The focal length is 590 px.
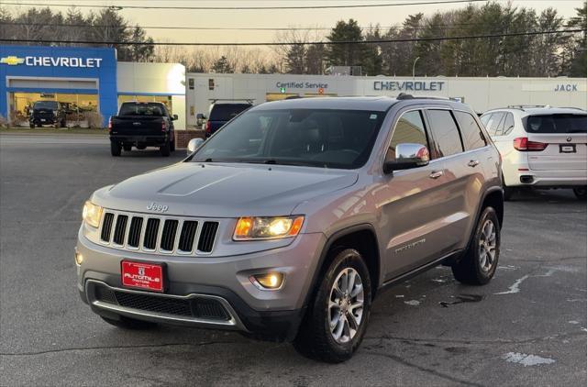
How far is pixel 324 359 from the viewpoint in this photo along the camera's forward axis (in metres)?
3.89

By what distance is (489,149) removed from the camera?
249 inches

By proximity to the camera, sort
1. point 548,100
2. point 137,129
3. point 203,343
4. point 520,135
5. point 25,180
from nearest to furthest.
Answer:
1. point 203,343
2. point 520,135
3. point 25,180
4. point 137,129
5. point 548,100

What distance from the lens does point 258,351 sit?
4.23 m

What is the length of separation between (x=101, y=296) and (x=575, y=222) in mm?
8275

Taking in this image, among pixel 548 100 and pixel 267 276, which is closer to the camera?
pixel 267 276

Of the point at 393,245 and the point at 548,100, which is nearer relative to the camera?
the point at 393,245

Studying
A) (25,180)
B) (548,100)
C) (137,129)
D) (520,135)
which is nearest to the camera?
(520,135)

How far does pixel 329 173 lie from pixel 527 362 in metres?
1.87

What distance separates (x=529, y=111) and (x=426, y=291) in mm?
6990

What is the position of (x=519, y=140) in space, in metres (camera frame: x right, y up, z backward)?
(4.25, 0.99, -11.17)

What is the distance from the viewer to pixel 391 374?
385cm

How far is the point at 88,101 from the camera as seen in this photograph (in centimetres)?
4909

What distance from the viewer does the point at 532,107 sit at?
12117mm

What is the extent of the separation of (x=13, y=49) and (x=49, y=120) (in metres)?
7.62

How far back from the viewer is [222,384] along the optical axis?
3.68m

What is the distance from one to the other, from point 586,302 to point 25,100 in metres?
50.3

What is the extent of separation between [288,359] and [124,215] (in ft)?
4.84

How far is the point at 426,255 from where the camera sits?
16.1ft

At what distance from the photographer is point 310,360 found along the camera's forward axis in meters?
4.04

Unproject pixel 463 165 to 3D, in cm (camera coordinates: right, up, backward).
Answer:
(160, 26, -558)

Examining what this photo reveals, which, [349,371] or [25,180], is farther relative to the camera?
[25,180]

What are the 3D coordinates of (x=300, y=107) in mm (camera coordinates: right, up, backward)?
(60, 749, -5195)
